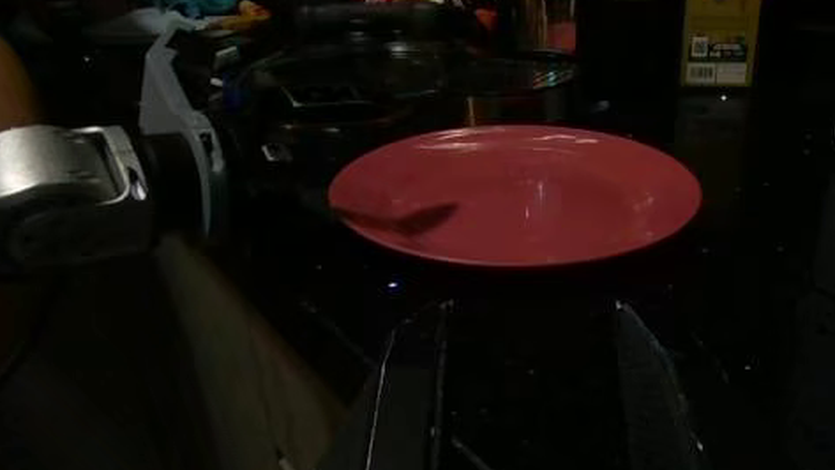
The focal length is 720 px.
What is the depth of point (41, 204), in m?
0.272
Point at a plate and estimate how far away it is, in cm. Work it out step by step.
Position in the image: (511, 195)
Opposite edges: (327, 197), (701, 197)
Size in the image = 701 − 327 = 374 px
Actual size ≈ 21.0 cm
Depth = focal length × actual size / size in the image = 720 × 21.0 / 374 = 40.4 cm
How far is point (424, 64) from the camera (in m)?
0.745
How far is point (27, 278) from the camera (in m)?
0.288
